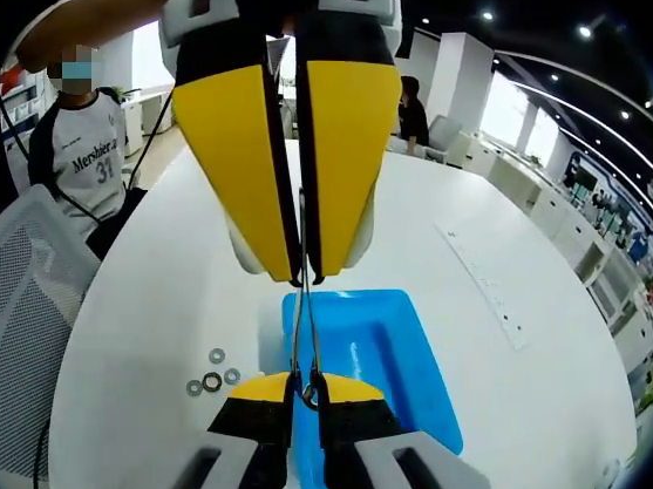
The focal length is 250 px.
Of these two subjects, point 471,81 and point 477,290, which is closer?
point 477,290

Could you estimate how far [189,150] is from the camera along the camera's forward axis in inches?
22.98

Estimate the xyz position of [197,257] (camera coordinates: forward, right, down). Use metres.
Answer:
(0.287, -0.165, 0.015)

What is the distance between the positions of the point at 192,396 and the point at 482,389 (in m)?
0.300

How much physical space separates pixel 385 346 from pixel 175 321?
219 millimetres

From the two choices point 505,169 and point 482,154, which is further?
point 482,154

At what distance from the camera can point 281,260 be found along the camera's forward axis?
5.1 cm

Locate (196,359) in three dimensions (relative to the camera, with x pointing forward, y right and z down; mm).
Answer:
(188, -119, 105)

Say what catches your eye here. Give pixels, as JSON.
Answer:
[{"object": "tweezers", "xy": [305, 328]}]

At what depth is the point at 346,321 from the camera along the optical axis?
240 mm

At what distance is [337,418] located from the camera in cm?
6.6

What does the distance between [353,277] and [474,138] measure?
3.467 meters

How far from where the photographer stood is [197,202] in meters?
0.386

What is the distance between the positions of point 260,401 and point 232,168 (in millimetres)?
77

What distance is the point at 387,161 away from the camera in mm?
728

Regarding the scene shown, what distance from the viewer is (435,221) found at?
0.478 metres

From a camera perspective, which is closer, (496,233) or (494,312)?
(494,312)

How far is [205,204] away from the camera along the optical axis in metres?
0.384
